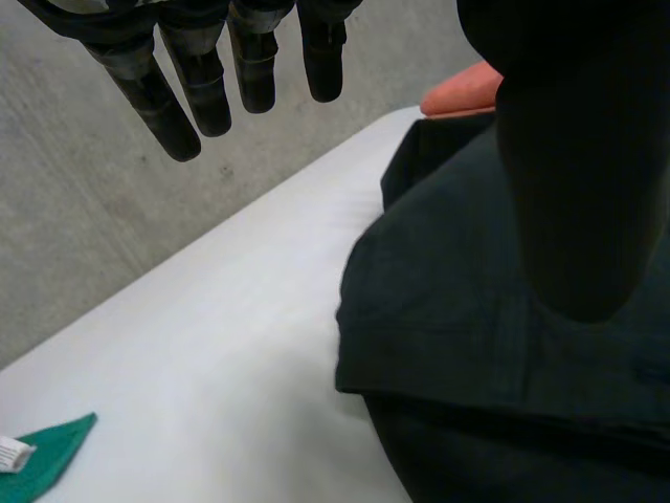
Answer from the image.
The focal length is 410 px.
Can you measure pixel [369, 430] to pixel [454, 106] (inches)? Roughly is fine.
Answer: 22
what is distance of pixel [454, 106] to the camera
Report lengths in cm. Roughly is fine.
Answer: 63
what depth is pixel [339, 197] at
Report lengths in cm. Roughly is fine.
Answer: 58
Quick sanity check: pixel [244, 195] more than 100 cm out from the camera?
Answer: No.
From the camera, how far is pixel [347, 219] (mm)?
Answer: 500
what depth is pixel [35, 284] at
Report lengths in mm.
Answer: 565
